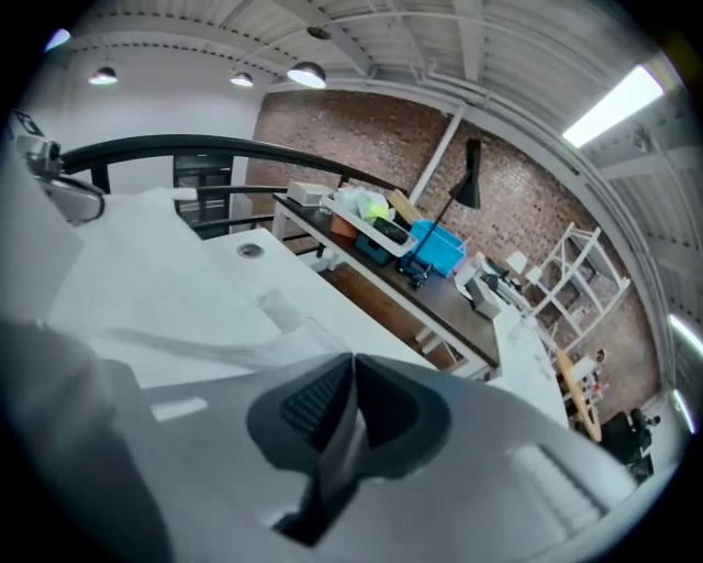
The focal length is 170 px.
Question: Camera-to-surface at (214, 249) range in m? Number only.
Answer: 0.33

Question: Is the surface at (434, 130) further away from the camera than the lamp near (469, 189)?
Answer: yes

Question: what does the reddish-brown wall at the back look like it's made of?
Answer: it looks like it's made of brick.

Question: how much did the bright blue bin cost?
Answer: i can't tell what the bin cost from a photo.

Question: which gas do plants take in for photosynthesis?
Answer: carbon dioxide

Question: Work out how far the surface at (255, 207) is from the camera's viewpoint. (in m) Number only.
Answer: 4.87

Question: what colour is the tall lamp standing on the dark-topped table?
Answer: the tall lamp is black.

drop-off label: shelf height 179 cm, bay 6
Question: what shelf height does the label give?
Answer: the label gives a shelf height of 179 cm.

